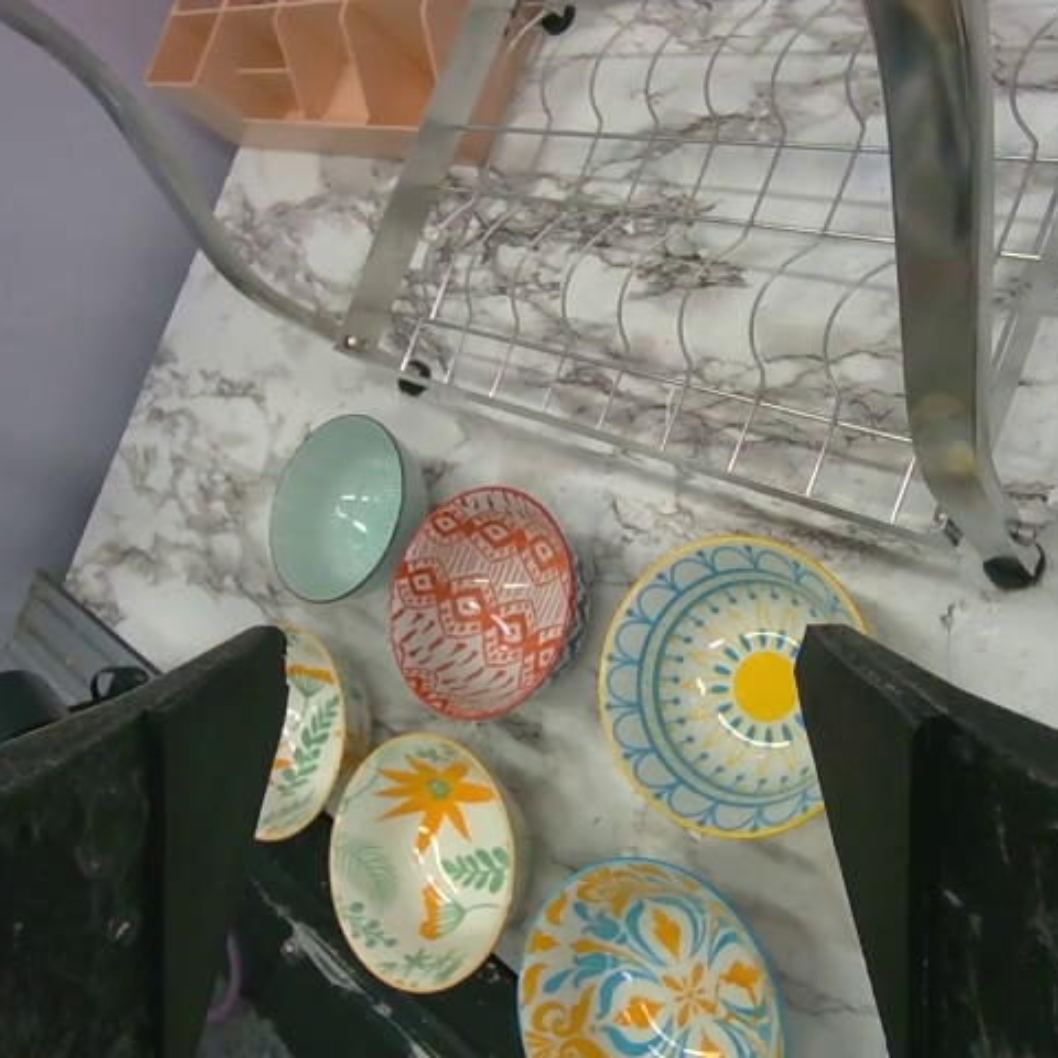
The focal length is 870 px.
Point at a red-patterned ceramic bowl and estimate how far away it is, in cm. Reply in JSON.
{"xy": [486, 589], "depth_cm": 48.9}
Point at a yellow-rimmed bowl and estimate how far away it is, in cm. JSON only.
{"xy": [702, 717], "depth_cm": 40.5}
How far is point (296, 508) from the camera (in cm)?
54.6
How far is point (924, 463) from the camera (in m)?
0.248
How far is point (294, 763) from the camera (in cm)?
54.6
